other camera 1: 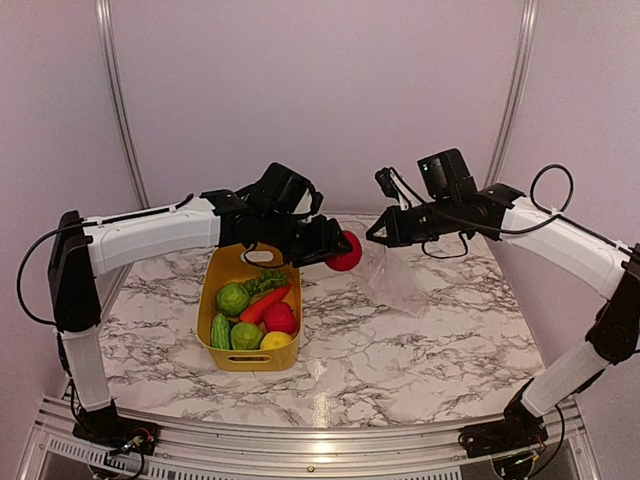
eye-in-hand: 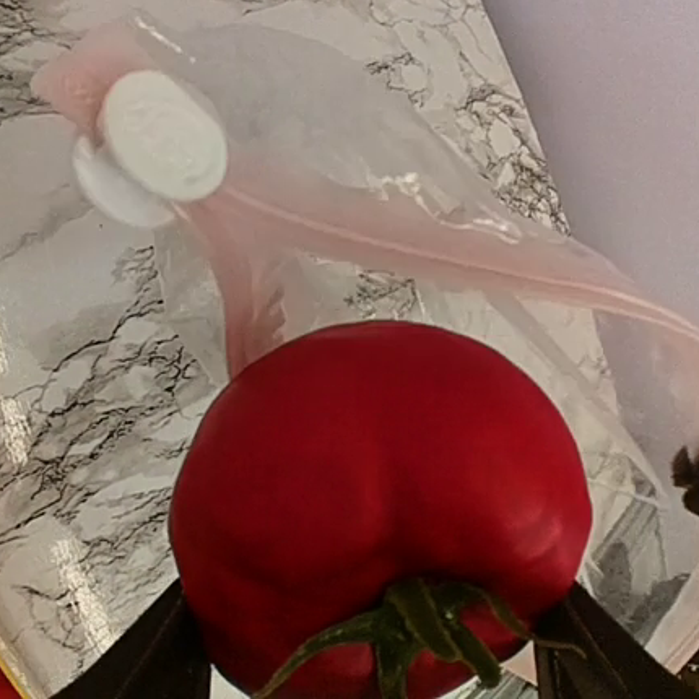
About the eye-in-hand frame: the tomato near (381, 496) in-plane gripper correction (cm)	0.1 to the right and 3.6 up
